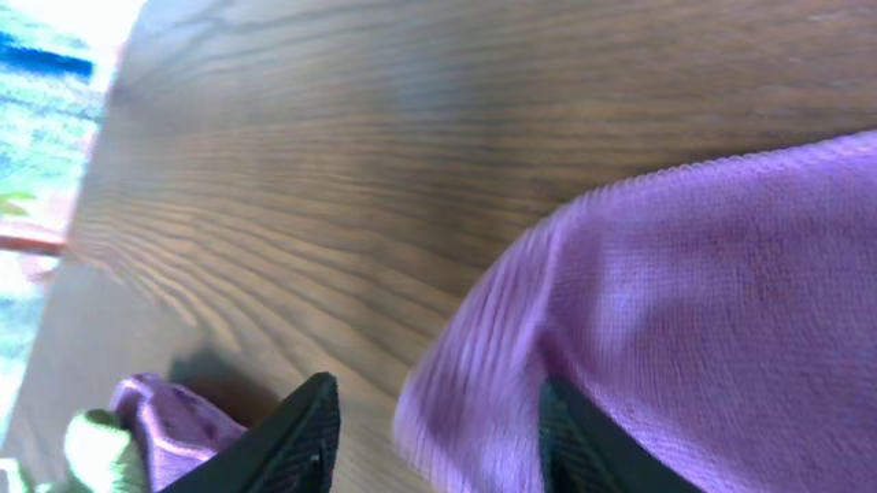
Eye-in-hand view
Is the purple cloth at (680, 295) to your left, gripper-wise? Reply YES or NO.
NO
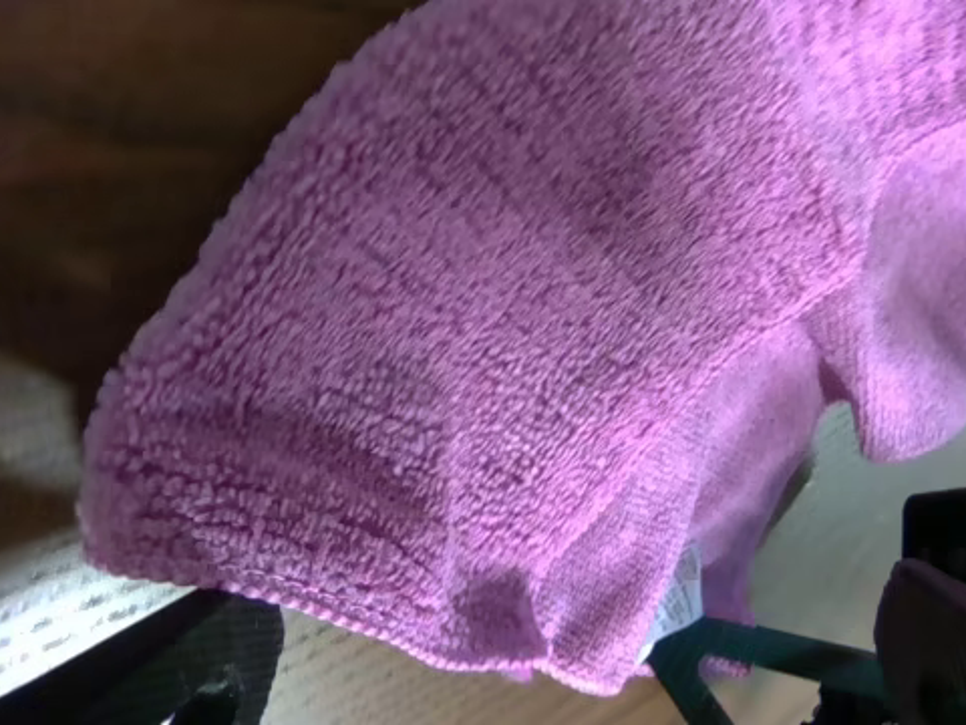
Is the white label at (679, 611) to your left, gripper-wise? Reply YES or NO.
NO
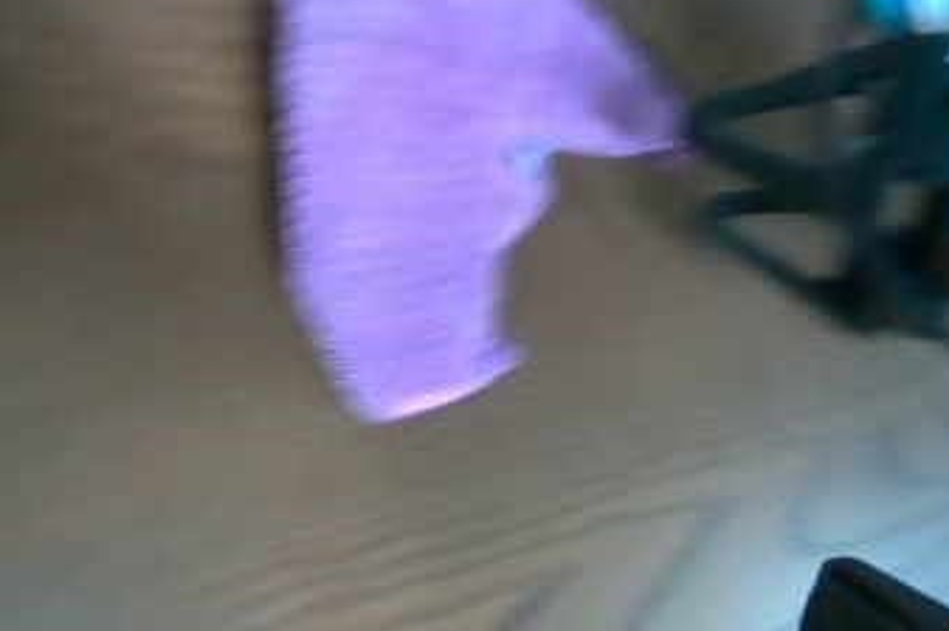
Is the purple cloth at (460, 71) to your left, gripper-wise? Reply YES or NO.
NO
